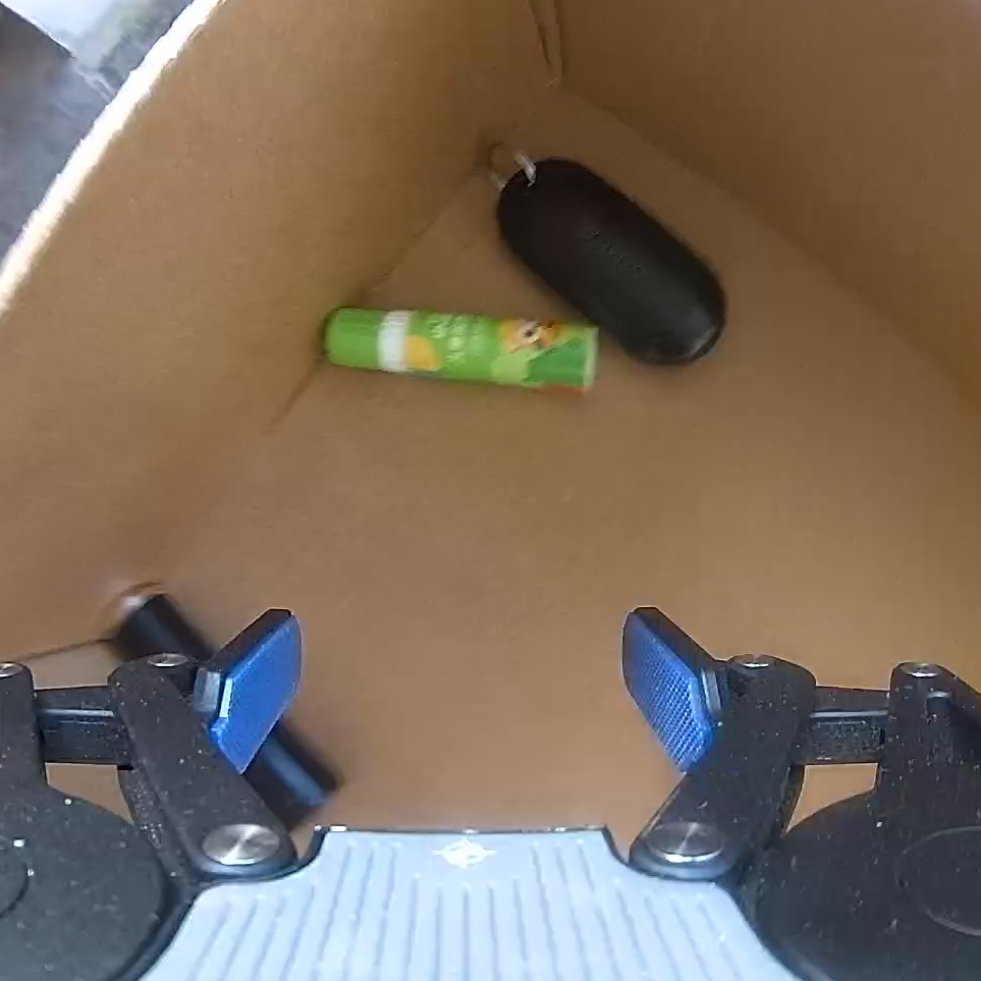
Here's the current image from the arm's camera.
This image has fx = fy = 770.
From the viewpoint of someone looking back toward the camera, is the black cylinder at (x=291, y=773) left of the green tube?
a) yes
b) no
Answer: b)
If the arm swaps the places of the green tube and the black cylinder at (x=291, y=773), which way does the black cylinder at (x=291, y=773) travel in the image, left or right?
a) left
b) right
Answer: b)
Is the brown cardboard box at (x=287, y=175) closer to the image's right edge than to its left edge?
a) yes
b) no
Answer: b)
